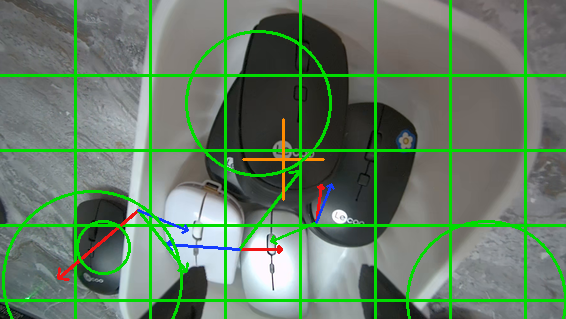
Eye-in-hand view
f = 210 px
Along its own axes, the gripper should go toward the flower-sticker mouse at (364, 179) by 2 inches to the right and 1 inch up.
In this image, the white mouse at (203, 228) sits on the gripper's left.
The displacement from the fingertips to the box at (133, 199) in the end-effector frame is 3 inches to the left, 1 inch up and 1 inch forward.
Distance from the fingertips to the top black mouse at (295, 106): 3 inches.
